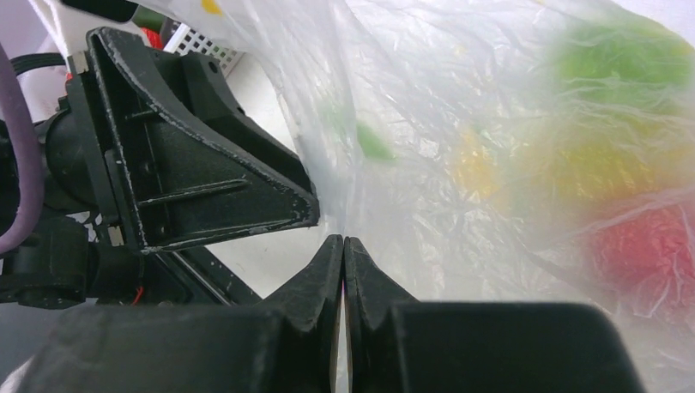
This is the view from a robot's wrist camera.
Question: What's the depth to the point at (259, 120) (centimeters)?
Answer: 44.5 cm

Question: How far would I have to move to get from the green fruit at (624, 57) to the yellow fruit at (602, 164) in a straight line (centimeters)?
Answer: 9.0 cm

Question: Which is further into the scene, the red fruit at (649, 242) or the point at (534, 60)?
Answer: the point at (534, 60)

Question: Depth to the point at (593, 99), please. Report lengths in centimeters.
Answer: 29.3 cm

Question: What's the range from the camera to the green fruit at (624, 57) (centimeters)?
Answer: 29.0 cm

